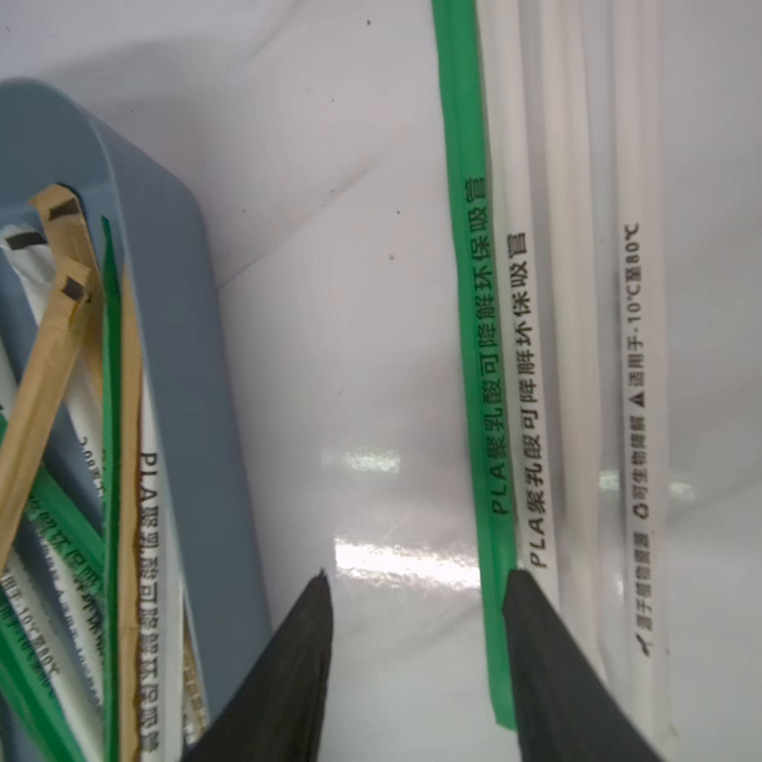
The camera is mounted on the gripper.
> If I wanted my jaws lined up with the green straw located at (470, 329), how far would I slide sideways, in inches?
right by 0.6 in
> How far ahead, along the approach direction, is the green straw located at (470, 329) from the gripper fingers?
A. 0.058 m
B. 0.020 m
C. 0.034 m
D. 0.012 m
A
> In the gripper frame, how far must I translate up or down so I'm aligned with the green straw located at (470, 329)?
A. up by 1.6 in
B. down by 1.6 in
A
